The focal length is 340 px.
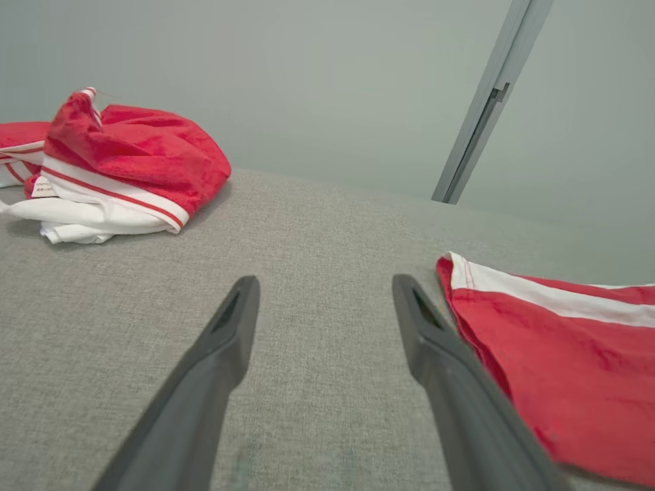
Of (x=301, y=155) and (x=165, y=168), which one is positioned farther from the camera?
(x=301, y=155)

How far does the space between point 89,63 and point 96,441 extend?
2.161 ft

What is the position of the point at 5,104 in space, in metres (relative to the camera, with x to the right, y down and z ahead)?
(-0.603, -0.264, 0.603)

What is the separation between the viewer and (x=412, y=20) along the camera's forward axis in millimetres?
530

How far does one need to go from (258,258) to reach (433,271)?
0.145 m

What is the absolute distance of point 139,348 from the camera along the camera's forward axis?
0.182 metres

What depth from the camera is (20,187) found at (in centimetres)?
29.6

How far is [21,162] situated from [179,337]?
242mm

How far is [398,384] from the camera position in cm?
19.1

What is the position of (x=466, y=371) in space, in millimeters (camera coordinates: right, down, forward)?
(29, 26, 70)

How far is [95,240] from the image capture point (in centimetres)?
23.8

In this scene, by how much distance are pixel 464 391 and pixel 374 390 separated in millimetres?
129

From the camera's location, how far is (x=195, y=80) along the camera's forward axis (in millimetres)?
583

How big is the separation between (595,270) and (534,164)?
0.416m

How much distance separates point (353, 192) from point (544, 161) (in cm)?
52.2

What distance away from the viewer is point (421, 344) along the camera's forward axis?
78 millimetres

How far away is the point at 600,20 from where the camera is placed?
1.723 feet

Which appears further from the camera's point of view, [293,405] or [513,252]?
[513,252]

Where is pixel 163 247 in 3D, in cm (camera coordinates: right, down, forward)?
(-12.1, 0.2, 25.0)

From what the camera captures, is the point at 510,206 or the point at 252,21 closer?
the point at 252,21

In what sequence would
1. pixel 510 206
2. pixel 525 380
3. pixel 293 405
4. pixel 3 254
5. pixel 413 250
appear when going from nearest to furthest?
pixel 293 405 < pixel 525 380 < pixel 3 254 < pixel 413 250 < pixel 510 206

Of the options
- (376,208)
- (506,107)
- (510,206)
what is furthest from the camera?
(510,206)

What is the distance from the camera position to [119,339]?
18.4cm
